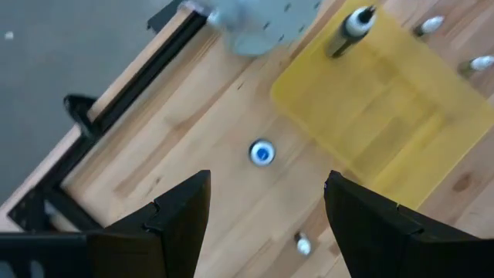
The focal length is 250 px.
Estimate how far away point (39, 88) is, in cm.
124.7
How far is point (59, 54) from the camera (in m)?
1.240
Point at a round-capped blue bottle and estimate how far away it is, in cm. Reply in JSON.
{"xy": [262, 151], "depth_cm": 39.2}
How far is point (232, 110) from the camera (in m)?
0.397
